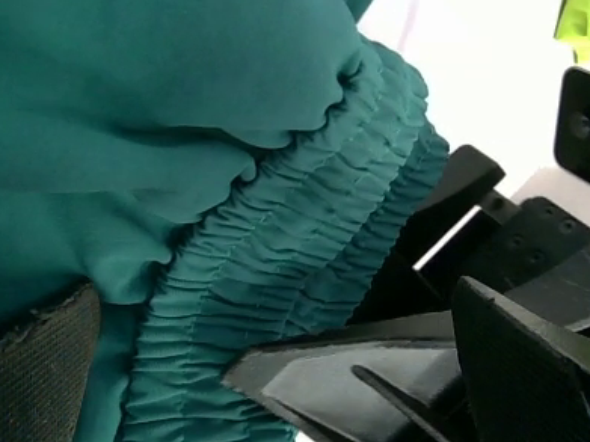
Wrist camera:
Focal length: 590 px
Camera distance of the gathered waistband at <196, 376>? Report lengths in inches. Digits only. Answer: 5.8
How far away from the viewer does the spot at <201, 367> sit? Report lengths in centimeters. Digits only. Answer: 14.8
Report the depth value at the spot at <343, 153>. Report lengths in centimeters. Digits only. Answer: 13.2
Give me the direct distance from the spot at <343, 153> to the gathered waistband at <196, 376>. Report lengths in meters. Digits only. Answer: 0.068
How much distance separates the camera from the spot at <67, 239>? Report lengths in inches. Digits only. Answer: 4.5
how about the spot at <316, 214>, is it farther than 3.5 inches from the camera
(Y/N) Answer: Y
